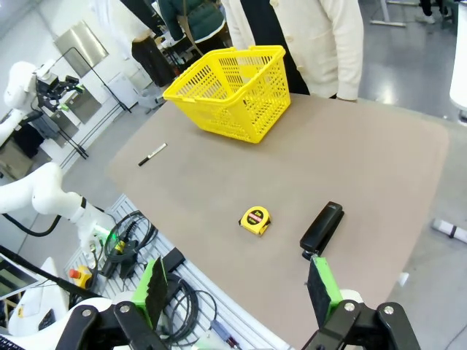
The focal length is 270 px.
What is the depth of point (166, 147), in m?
0.974
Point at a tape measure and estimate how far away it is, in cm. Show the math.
Position in the image: (255, 220)
Endpoints: (248, 231), (264, 208)
Size in the image = √((264 - 248)² + (231 - 208)²) = 28 px
Actual size ≈ 6.1 cm
Distance = focal length × actual size / size in the image = 270 × 6.1 / 28 = 58.8 cm
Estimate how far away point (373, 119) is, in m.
0.604
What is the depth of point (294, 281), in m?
0.468
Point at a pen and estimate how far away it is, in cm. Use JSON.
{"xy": [149, 156], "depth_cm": 98.4}
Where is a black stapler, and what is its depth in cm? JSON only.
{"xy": [314, 242], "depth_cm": 44.9}
